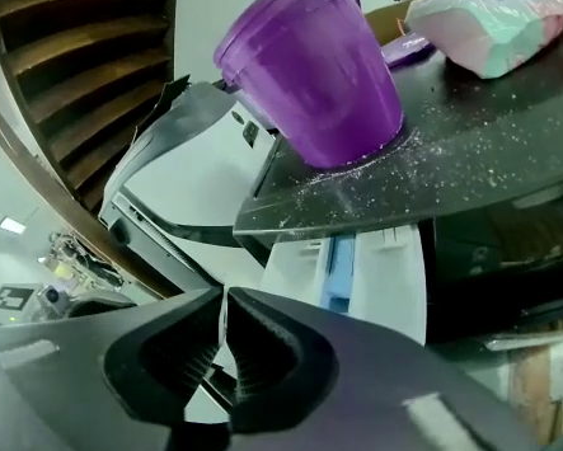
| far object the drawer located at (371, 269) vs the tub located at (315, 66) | The drawer. |
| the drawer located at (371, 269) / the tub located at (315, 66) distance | 169mm. |
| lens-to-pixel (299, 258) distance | 225mm. |
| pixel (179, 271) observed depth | 649mm. |
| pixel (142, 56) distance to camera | 807mm. |
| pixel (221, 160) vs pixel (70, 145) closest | Pixel (221, 160). |
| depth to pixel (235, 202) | 465mm. |
